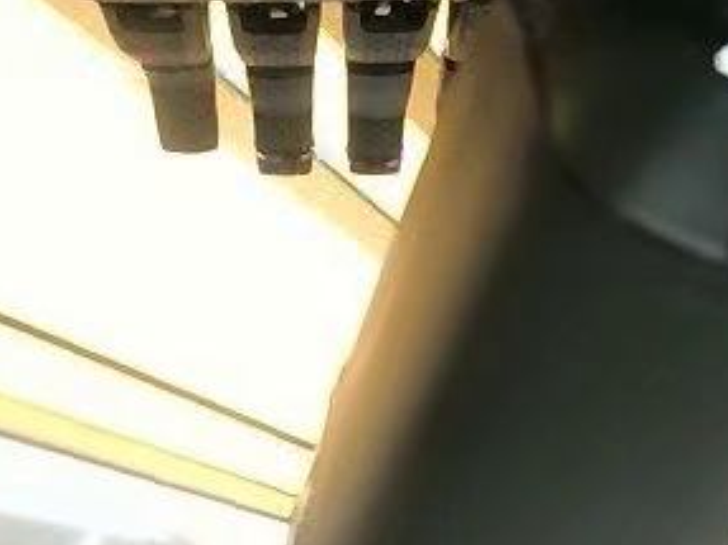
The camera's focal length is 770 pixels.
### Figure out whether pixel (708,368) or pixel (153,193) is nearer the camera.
Pixel (708,368).

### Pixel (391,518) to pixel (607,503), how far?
Approx. 0.019 m.

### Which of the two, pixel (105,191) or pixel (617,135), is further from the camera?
Pixel (105,191).

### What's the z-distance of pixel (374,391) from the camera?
Approx. 0.072 m.

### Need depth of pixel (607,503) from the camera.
Approx. 0.065 m.

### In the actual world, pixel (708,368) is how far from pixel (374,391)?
Approx. 0.028 m.

